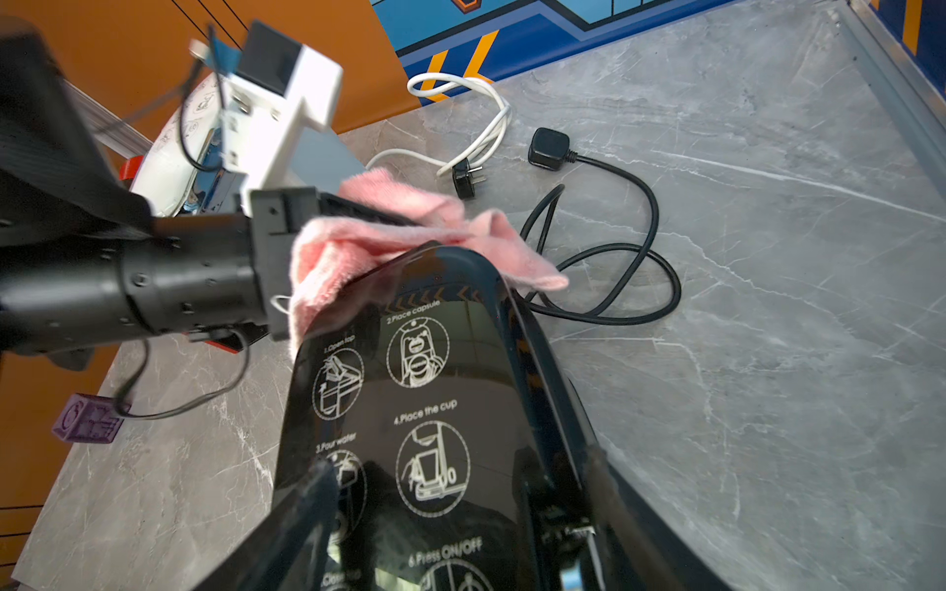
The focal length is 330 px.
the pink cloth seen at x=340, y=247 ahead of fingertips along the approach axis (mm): 75
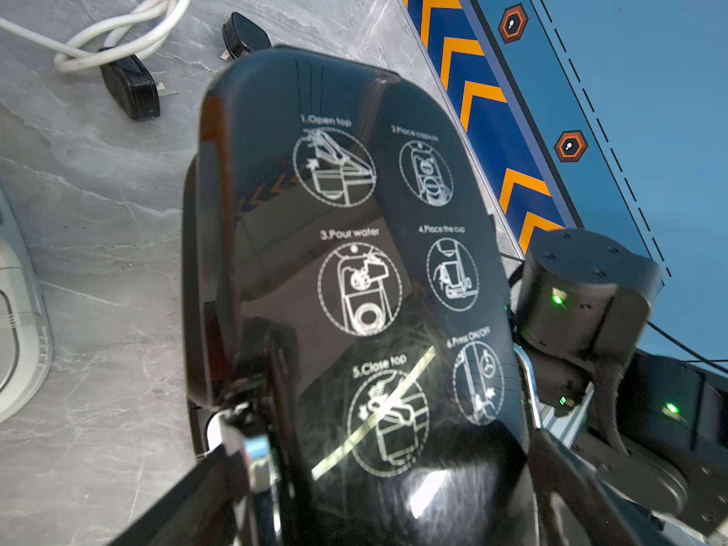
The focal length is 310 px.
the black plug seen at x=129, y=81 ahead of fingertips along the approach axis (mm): 217
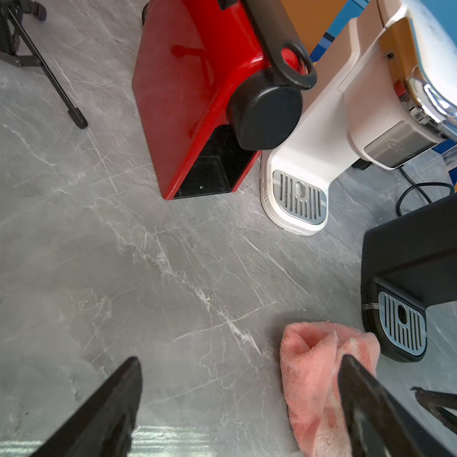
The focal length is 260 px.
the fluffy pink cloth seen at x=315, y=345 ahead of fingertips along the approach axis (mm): 129
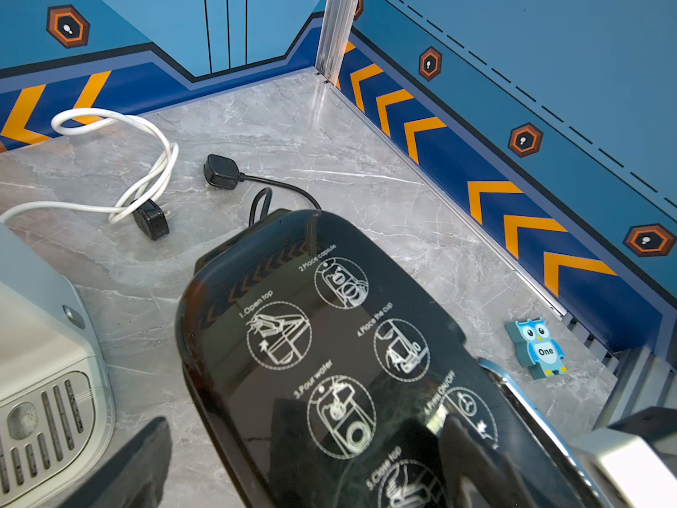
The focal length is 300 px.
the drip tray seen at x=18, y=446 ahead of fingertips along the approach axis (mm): 94
